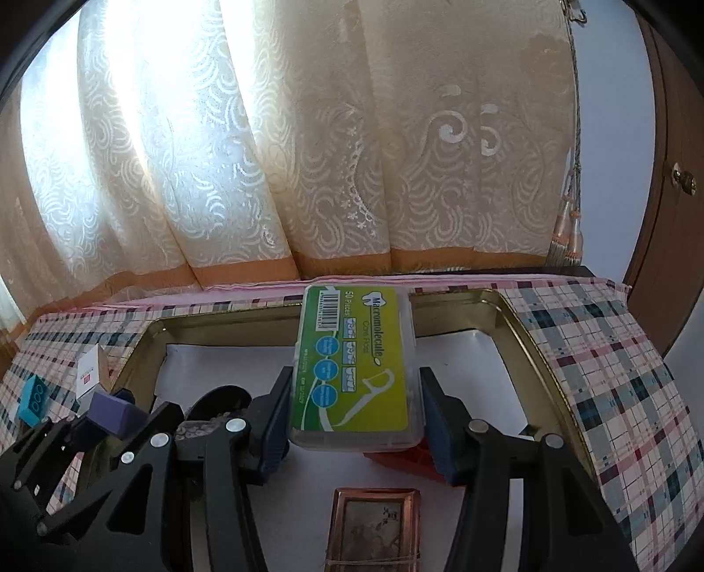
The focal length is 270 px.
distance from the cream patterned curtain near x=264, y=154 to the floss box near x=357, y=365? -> ~21.6 centimetres
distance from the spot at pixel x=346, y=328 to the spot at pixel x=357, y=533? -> ~10.0 centimetres
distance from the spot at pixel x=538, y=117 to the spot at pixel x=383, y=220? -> ~19.9 centimetres
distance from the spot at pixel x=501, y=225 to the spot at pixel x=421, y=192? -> ~10.2 centimetres
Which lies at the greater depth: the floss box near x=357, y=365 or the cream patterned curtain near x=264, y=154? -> the cream patterned curtain
